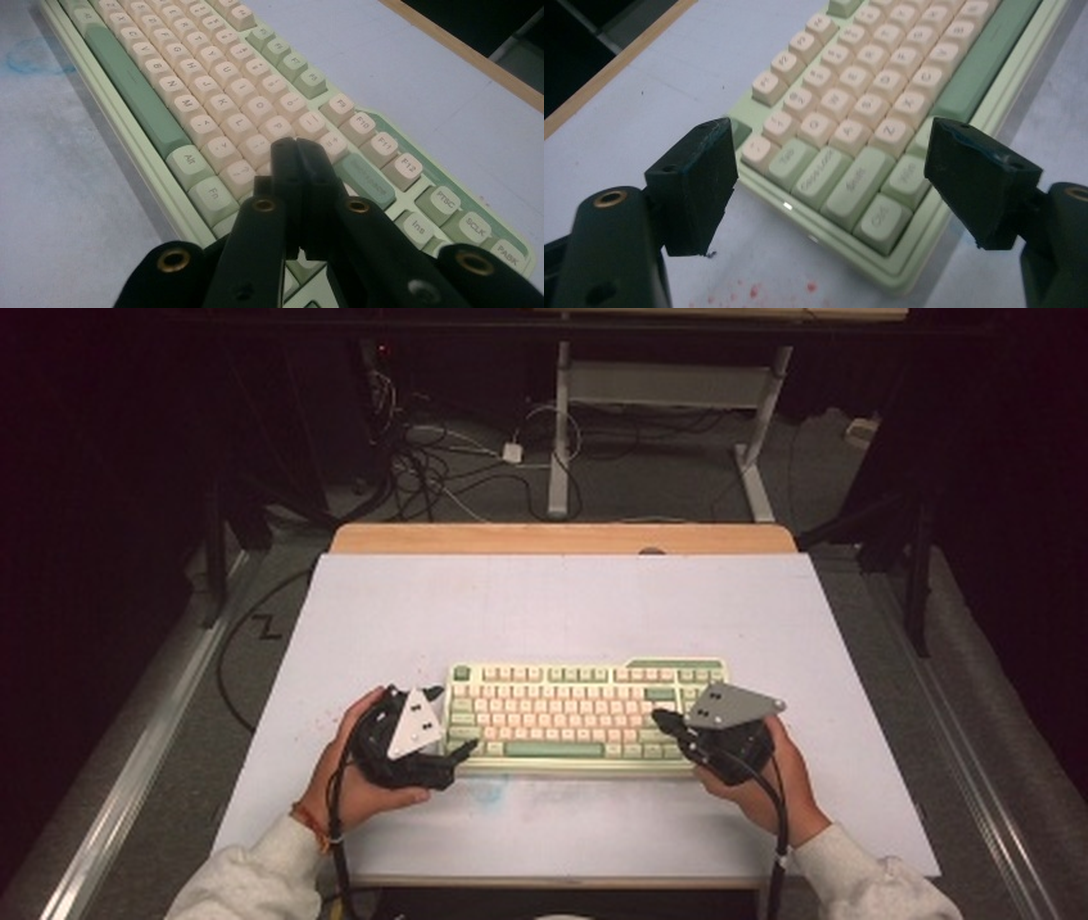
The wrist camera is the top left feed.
[INFO] pixel 466,21 depth (from camera): 1.377 m.
[INFO] sensor-to-pixel 213,42 distance: 0.208 m.
[INFO] the keyboard @ 193,82 distance to camera: 0.179 m.
